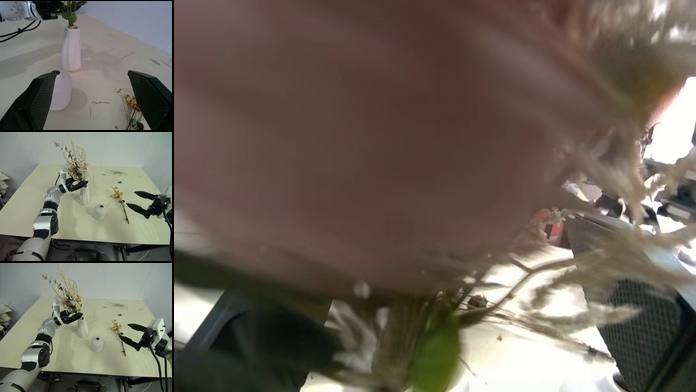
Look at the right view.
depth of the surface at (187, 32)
3.9in
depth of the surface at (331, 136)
4.5in
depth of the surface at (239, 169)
4.6in
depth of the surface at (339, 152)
4.6in
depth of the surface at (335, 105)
4.4in
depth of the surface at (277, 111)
4.4in
